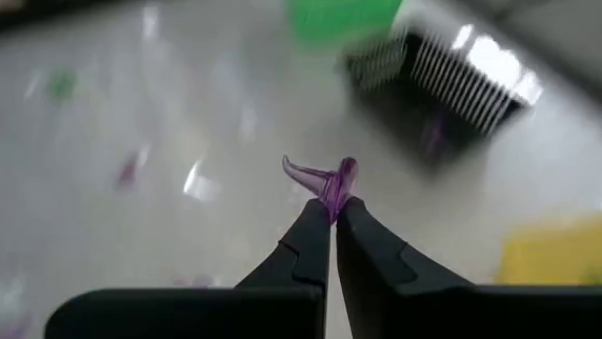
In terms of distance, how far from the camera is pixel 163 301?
35mm

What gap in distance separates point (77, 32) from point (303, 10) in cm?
34.1

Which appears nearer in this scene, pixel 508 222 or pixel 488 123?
pixel 508 222

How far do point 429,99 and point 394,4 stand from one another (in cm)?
14.0

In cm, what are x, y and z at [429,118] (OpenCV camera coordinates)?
(13.3, -5.3, 35.0)

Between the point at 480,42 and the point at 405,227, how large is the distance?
0.280 m

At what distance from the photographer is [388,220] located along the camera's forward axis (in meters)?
0.292

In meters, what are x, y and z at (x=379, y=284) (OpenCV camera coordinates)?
(0.015, 0.022, 0.066)

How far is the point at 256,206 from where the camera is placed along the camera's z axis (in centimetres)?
30.9

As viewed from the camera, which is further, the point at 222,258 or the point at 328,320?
the point at 222,258

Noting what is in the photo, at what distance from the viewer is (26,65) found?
17.89 inches

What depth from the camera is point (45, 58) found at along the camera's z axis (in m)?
0.461

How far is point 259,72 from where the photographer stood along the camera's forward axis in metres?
0.412

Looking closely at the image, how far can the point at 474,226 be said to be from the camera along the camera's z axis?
0.283 metres

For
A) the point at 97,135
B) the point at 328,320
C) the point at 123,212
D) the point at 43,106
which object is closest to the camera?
the point at 328,320

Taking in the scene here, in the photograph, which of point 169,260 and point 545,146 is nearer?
point 169,260

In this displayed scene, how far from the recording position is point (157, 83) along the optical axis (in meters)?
0.414

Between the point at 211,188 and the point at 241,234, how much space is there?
5.7 centimetres

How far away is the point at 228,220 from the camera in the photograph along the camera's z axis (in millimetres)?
302

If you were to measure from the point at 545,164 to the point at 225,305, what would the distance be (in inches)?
14.31

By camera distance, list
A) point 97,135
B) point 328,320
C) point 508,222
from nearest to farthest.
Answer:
point 328,320 < point 508,222 < point 97,135

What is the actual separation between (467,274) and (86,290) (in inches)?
11.84

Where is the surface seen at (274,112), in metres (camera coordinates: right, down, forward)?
(-0.029, -0.063, 0.373)
